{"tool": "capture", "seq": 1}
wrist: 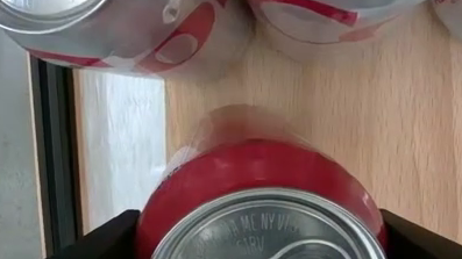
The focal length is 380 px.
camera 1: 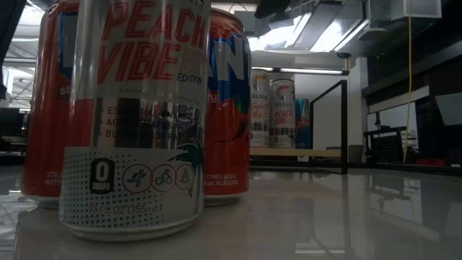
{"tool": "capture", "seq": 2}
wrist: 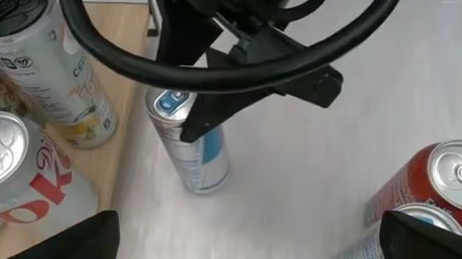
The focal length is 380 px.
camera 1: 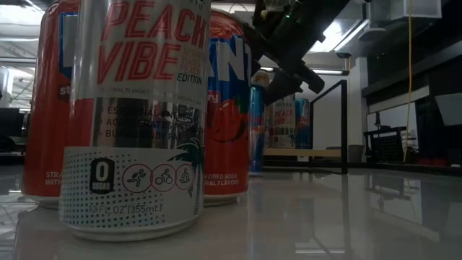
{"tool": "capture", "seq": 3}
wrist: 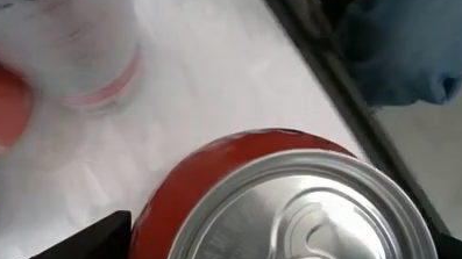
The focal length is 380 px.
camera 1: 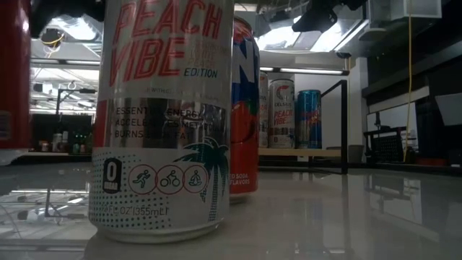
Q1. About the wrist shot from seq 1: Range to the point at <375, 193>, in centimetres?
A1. 18.0 centimeters

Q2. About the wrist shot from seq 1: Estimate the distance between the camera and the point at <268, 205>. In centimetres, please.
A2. 7.2 centimeters

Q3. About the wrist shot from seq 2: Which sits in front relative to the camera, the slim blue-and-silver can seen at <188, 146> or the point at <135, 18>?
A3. The slim blue-and-silver can seen at <188, 146>

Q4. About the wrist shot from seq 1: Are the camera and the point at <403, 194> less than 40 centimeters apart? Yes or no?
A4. Yes

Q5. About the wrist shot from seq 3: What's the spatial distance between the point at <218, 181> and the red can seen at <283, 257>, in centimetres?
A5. 1.9 centimeters

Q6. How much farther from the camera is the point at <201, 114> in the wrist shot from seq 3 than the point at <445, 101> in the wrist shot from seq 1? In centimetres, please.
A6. 4.1 centimeters

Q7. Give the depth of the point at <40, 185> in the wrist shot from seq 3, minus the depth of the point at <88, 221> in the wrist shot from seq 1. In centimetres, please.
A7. -4.7 centimeters

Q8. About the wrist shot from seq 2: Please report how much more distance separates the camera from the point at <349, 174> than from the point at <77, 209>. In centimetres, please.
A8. 10.8 centimeters

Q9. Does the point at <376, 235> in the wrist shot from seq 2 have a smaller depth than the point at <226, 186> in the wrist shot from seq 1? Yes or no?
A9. No

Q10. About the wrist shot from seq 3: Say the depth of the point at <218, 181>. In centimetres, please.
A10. 7.0 centimeters

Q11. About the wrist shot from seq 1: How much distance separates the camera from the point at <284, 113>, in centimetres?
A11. 18.3 centimeters

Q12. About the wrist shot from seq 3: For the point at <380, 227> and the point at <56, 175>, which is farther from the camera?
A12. The point at <56, 175>

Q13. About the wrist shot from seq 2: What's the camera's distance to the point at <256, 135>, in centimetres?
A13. 41.3 centimeters

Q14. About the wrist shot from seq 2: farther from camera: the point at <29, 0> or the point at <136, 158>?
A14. The point at <136, 158>

